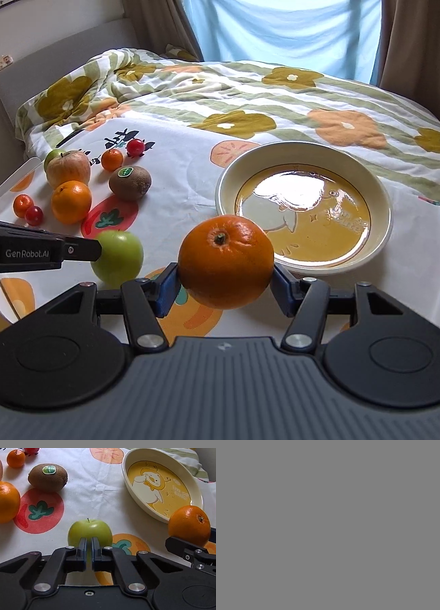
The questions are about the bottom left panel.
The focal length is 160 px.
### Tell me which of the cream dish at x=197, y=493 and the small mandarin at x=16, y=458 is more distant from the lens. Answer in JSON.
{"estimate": "cream dish"}

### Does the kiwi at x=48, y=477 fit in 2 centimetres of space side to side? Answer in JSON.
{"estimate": false}

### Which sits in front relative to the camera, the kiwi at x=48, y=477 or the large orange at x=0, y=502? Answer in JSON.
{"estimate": "large orange"}

